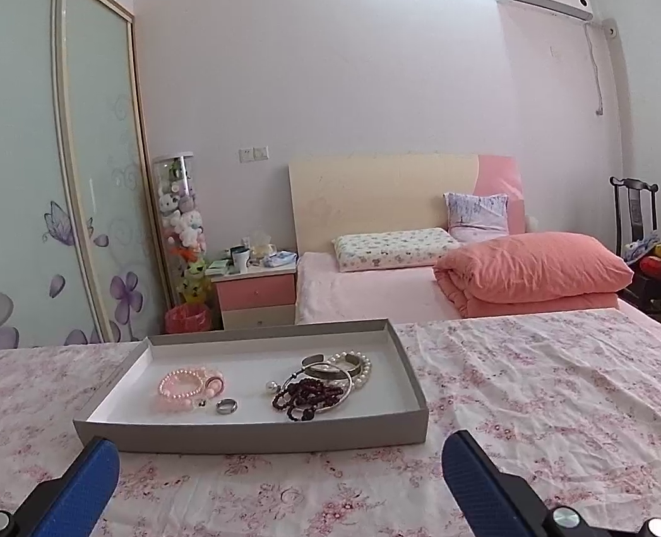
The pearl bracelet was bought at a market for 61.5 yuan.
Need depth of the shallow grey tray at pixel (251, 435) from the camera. About 0.9 ft
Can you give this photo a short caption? Sorting jewelry in a bedroom
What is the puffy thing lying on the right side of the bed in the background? It is a folded pink quilt.
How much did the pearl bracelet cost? The pearl bracelet cost 61.5 yuan.
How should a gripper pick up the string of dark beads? Grip it gently and lift it slowly so the string doesn't snag or snap.
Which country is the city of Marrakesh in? Marrakesh is in Morocco.
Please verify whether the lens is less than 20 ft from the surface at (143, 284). Yes
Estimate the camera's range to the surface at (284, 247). About 7.9 ft
